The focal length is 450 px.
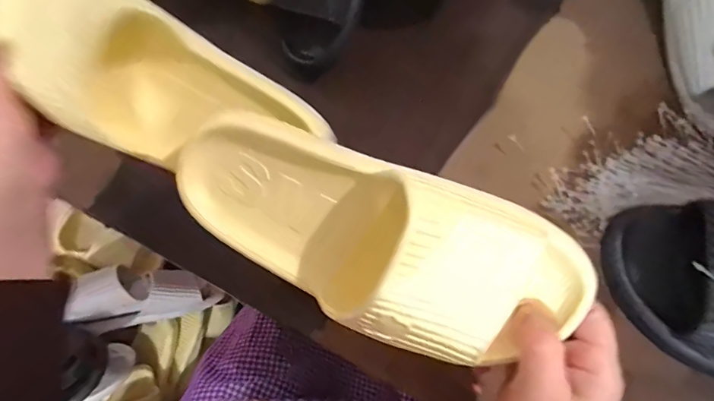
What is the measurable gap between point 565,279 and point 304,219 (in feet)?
0.513

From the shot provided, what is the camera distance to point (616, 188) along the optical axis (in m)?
0.382

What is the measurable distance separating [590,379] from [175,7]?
0.544 metres

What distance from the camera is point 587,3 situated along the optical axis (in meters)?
0.488

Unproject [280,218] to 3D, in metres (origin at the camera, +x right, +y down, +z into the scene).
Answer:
(-0.048, 0.011, 0.284)

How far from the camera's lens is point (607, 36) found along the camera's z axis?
47.0 cm

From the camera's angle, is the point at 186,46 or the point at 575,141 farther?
the point at 575,141

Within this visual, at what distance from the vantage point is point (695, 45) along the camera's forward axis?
0.403m

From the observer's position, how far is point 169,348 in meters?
0.825

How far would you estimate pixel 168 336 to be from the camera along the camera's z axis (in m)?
0.828

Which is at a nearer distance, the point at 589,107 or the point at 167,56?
the point at 167,56

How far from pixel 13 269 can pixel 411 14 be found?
0.442 m

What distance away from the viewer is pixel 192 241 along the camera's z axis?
40.2 cm

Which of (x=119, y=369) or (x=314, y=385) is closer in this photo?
(x=314, y=385)

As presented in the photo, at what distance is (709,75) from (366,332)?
0.396 metres

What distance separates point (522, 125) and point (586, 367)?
24.8 cm

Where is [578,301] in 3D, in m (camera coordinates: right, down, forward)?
(0.127, 0.058, 0.258)

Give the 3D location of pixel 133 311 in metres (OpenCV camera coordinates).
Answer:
(-0.390, 0.192, 0.781)

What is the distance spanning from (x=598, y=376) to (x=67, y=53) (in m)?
0.367

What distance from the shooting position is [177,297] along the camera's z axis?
82.0 centimetres

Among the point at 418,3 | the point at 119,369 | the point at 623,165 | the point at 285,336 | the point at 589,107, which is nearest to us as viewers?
the point at 623,165

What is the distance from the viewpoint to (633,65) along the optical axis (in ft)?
1.486

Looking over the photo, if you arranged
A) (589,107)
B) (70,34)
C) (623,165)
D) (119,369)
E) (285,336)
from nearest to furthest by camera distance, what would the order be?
(70,34), (623,165), (589,107), (285,336), (119,369)
